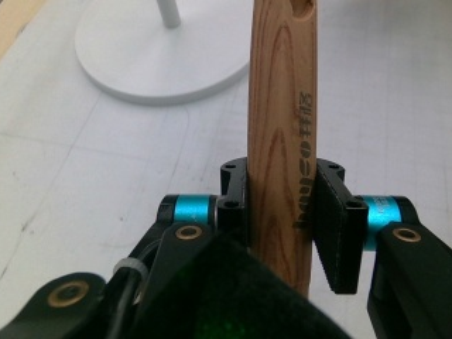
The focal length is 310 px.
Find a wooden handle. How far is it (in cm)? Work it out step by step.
Position in the image: (281, 112)
Edge pixels: (249, 148), (315, 148)
Size in the image = 315 − 249 = 66 px
Physical size ≈ 2.0 cm
Distance = focal length × physical size ÷ size in the image = 310 × 2.0 ÷ 66 = 9.4 cm
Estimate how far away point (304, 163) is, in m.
0.093
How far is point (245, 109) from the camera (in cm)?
28.9
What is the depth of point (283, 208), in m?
0.094
